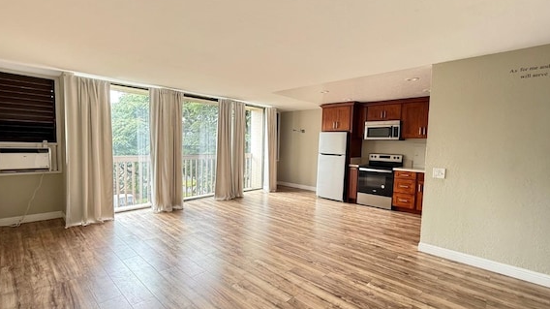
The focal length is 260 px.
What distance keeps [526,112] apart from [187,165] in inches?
208

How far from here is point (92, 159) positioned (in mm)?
3921

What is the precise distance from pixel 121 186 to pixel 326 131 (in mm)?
4448

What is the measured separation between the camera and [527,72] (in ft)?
8.56

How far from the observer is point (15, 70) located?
11.8 ft

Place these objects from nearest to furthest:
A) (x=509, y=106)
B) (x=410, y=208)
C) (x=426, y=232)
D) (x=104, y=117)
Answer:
(x=509, y=106) → (x=426, y=232) → (x=104, y=117) → (x=410, y=208)

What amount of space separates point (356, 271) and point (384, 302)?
1.74 feet

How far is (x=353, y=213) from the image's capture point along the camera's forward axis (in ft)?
16.4

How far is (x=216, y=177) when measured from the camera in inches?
224

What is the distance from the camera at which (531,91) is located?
260 cm

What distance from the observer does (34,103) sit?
3.76 metres

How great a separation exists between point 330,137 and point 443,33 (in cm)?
389

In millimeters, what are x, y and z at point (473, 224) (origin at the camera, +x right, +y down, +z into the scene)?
(2150, 757, 2911)

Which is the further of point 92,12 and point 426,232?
point 426,232

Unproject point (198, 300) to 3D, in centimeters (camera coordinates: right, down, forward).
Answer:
(-62, 119, 211)

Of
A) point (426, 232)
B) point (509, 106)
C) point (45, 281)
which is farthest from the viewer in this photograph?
point (426, 232)

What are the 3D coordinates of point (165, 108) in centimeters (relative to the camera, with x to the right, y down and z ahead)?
(-196, -81, 467)

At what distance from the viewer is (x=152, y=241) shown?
10.8 ft

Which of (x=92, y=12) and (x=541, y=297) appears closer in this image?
(x=92, y=12)

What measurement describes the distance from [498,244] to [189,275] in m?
3.15

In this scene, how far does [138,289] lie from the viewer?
2.25m

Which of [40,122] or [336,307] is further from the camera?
[40,122]

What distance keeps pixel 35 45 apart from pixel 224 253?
9.65 feet
